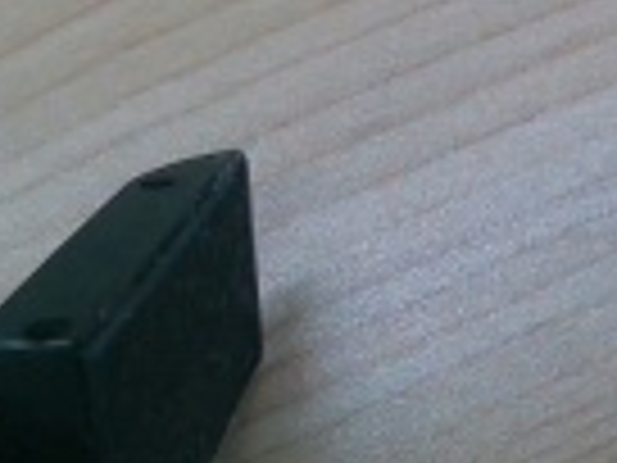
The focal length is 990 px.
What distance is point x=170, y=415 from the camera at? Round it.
Approx. 8 cm

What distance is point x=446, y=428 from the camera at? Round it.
Approx. 11 cm

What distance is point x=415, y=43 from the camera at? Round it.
Approx. 13 cm

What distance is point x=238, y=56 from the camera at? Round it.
Approx. 13 cm

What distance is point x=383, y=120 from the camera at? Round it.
Approx. 12 cm

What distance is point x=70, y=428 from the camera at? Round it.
Approx. 7 cm

